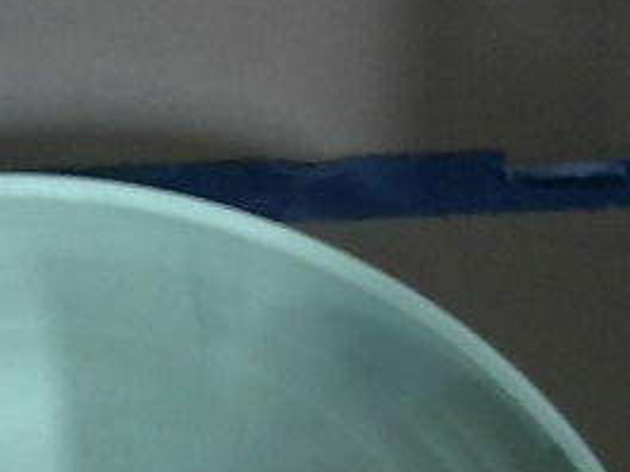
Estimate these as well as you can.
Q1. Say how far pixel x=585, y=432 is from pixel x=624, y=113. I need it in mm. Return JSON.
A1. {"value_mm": 52}

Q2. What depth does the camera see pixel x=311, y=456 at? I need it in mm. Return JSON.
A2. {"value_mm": 171}

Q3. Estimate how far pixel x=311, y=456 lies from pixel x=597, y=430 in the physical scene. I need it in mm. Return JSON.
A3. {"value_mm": 48}

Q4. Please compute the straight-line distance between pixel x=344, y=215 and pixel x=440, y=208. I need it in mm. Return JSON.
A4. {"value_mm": 15}

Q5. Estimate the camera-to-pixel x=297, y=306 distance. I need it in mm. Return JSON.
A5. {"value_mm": 159}

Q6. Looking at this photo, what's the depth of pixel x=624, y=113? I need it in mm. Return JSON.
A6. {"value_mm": 172}

